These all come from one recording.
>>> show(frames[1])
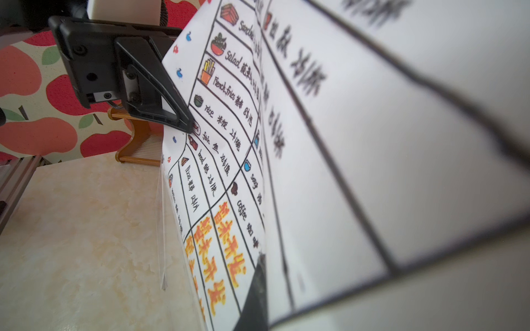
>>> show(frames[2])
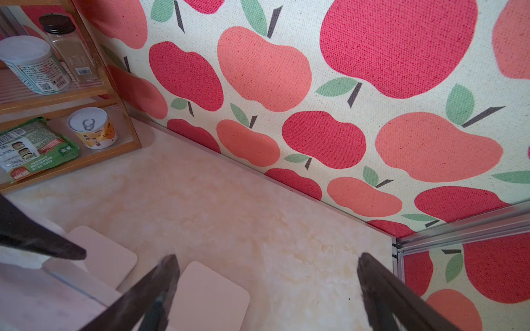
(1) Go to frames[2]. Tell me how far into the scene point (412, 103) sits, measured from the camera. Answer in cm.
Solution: 31.4
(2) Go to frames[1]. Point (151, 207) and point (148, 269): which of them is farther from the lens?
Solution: point (151, 207)
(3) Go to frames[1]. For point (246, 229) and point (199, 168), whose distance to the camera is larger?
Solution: point (199, 168)
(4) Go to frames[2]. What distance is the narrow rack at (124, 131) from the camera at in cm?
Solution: 52.3
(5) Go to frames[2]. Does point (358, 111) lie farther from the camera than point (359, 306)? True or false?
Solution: False.
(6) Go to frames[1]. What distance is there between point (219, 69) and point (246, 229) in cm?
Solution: 10.7
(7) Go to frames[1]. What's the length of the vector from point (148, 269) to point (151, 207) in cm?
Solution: 17.5
